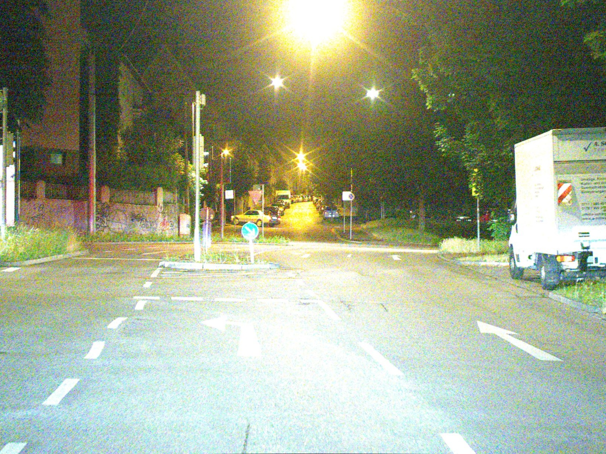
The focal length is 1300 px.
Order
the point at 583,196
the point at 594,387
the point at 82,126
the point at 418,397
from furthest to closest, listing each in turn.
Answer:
1. the point at 82,126
2. the point at 583,196
3. the point at 594,387
4. the point at 418,397

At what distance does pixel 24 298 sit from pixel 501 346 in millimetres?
9054

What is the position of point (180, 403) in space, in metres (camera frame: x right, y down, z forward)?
(-0.96, 1.36, 10.10)

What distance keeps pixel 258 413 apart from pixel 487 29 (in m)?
27.0

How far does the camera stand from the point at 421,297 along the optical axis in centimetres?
2278

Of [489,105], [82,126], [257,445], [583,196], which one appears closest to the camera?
[257,445]

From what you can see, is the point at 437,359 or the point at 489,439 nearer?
the point at 489,439

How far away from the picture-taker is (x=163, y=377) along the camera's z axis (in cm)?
1144

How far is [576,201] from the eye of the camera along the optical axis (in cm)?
2355

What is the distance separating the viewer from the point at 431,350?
1430 cm

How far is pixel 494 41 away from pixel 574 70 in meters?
2.28

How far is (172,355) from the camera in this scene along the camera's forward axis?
13.2 meters

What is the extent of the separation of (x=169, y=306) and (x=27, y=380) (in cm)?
830

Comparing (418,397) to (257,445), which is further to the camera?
(418,397)

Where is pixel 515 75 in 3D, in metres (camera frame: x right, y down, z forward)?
(5.60, -3.97, 34.11)

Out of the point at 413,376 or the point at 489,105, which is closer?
the point at 413,376

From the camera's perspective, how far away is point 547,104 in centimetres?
3446

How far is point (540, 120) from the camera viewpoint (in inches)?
1367

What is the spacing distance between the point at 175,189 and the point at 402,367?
178 ft

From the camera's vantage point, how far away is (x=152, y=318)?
17426mm

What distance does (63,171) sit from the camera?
64.1 meters

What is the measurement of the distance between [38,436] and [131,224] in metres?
54.7

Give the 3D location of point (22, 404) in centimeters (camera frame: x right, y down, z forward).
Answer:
(-212, 133, 982)
